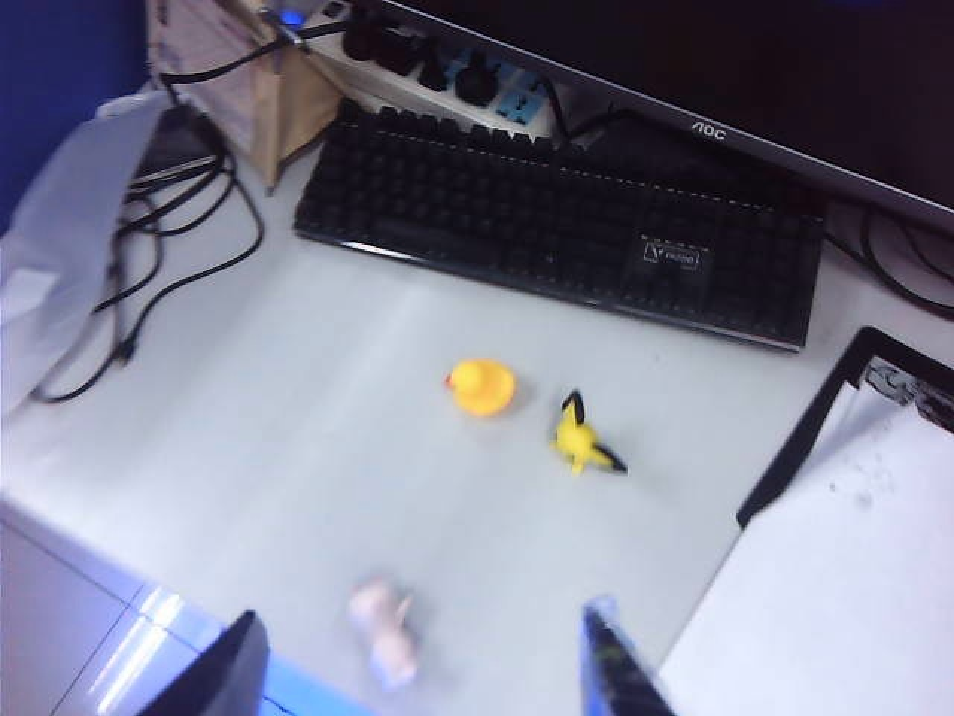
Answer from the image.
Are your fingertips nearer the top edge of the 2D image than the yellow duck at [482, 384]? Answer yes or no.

No.

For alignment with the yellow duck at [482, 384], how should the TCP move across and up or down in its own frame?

0.001 metres to the left, 0.203 metres down.

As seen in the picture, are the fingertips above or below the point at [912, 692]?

Above.

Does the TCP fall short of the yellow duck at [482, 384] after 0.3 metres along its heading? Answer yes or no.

Yes.

